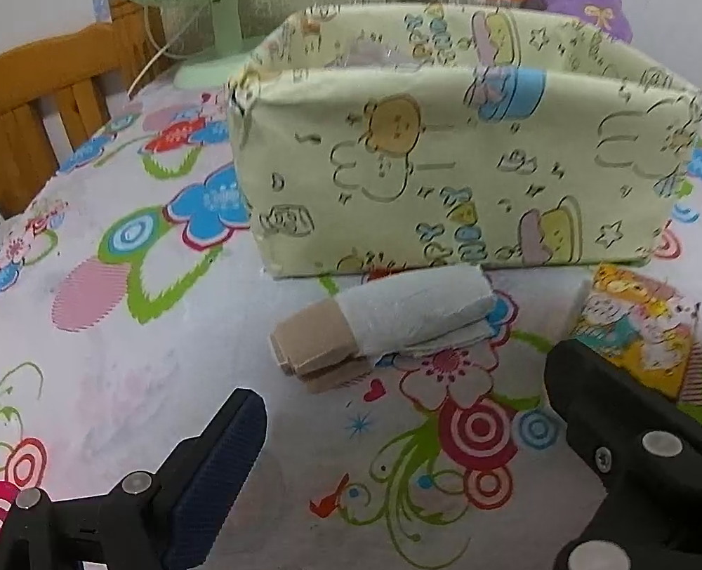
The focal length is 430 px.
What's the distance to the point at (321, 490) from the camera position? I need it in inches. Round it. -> 5 inches
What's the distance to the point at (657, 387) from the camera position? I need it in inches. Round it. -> 5 inches
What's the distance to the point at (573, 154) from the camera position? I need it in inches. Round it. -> 6 inches
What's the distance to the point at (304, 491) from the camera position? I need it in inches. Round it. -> 5 inches
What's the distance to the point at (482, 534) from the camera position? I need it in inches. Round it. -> 5 inches
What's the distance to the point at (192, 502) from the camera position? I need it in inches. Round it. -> 3 inches
